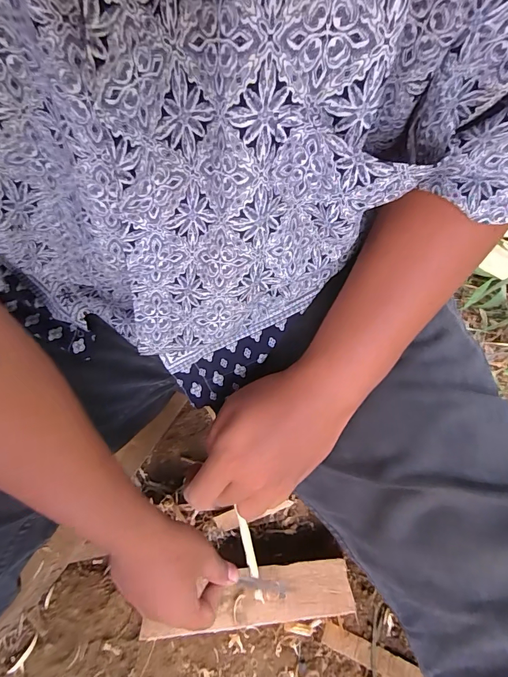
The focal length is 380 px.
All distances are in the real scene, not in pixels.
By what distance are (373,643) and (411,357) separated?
33.3 cm

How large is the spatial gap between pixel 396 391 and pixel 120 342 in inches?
9.57

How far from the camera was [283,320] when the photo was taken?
12.94 inches

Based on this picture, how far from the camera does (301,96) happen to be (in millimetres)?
164

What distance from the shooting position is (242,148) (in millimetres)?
176

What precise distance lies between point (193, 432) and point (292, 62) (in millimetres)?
489

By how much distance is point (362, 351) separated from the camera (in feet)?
0.921

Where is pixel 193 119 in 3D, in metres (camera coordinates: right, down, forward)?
(-0.029, -0.105, 0.185)

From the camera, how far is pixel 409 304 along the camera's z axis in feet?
0.899

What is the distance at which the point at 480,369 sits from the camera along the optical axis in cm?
32.7

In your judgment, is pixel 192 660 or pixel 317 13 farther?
pixel 192 660

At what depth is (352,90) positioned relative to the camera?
16.2 centimetres

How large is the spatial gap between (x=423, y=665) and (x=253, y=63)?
46.3cm

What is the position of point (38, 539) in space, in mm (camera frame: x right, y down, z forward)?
(-215, 201, 384)

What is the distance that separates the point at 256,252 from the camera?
0.739ft

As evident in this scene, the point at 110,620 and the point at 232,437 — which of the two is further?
the point at 110,620

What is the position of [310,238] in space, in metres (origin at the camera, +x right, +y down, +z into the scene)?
(0.037, -0.064, 0.247)

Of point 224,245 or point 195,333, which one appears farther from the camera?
point 195,333

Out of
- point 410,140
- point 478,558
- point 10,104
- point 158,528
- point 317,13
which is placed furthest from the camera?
point 158,528

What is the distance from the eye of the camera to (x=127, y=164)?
0.566 ft

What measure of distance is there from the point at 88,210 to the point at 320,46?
0.459 ft

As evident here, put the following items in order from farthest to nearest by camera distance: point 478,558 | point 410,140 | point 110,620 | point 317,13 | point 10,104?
point 110,620 → point 478,558 → point 410,140 → point 10,104 → point 317,13

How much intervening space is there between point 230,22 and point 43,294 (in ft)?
0.895
